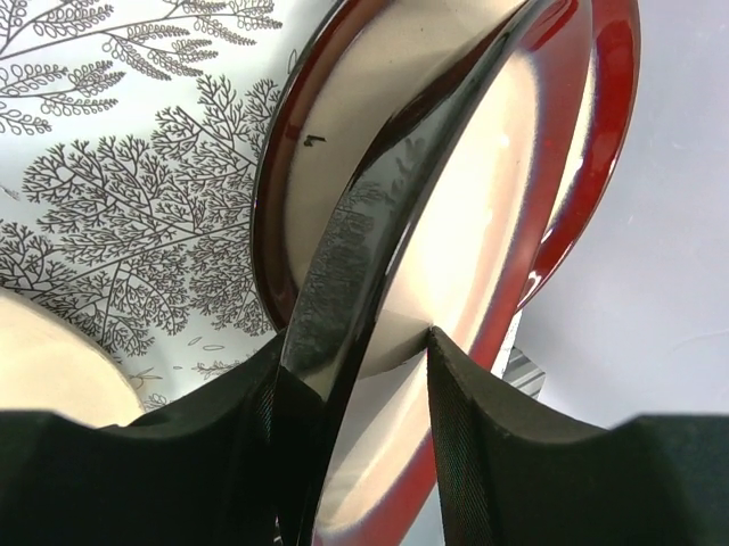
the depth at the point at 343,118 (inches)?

about 6 inches

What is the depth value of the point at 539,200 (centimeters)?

about 21 centimeters

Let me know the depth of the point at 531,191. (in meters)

about 0.20 meters

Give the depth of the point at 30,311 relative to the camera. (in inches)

about 5 inches

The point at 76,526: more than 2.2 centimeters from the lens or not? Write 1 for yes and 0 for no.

1

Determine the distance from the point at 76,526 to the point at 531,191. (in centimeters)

about 20 centimeters

